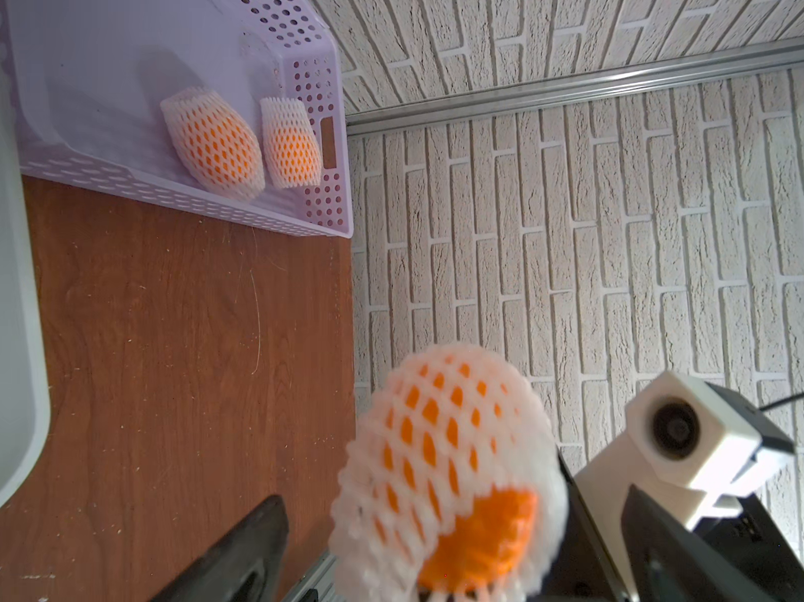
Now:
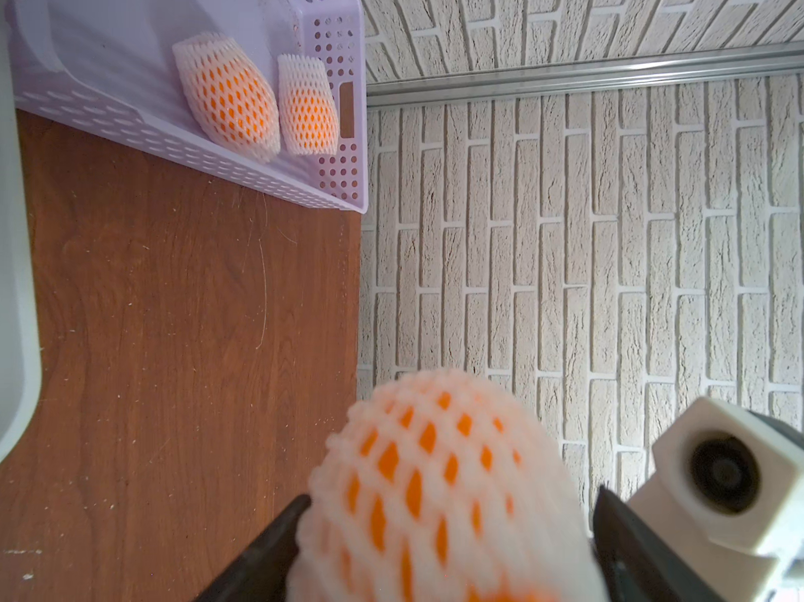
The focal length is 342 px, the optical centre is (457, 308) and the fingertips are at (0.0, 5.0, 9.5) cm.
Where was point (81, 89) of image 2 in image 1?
[78, 156]
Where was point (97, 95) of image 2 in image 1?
[92, 160]
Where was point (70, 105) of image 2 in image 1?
[69, 168]
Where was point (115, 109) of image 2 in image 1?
[109, 169]
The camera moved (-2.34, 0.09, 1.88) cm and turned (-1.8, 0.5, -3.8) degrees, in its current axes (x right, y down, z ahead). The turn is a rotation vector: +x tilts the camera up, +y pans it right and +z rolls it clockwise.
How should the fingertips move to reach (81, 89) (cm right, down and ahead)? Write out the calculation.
Same point in image 1: (78, 156)
Lens distortion: small, but non-square pixels can throw off triangulation
Depth by eye ≈ 16.3 cm
Right of the camera ≈ -17.9 cm
Down from the camera ≈ -9.8 cm
From the fingertips = (right, down, depth) - fingertips = (-17.9, -9.8, 16.3) - (0.0, 5.0, 9.5) = (-17.9, -14.8, 6.8) cm
Between the fingers? no
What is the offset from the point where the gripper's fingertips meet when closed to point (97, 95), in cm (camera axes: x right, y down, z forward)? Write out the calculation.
Same point in image 1: (92, 160)
Lens distortion: small, but non-square pixels can throw off triangulation
Depth by eye ≈ 16.8 cm
Right of the camera ≈ -17.7 cm
Down from the camera ≈ -9.9 cm
From the fingertips = (right, down, depth) - fingertips = (-17.7, -9.9, 16.8) - (0.0, 5.0, 9.5) = (-17.7, -14.9, 7.3) cm
Between the fingers? no
